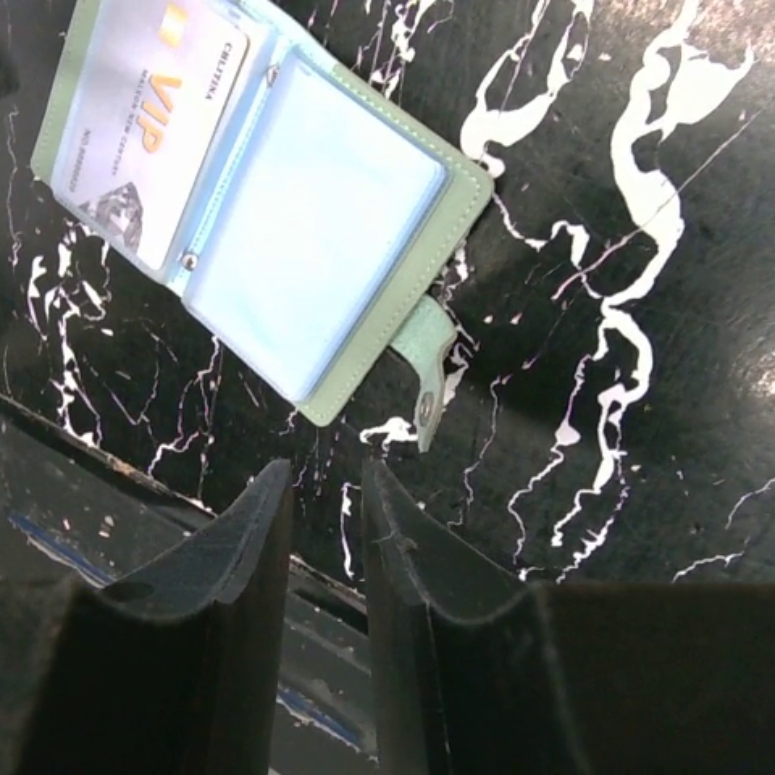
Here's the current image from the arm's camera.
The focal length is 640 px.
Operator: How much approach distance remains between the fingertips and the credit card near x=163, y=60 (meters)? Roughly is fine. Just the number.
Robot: 0.13
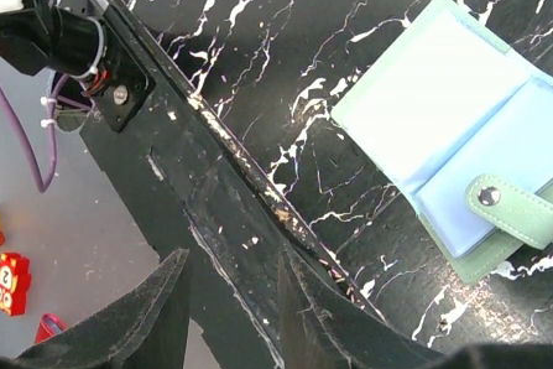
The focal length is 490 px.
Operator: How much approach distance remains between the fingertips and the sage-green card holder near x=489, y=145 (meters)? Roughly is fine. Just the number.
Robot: 0.12
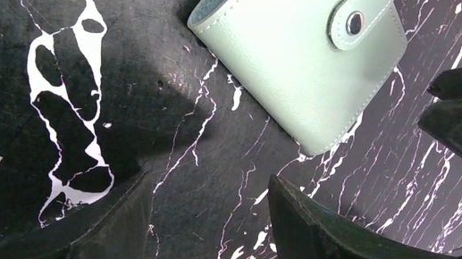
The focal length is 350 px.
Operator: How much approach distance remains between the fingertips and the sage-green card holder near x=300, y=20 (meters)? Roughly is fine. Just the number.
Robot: 0.04
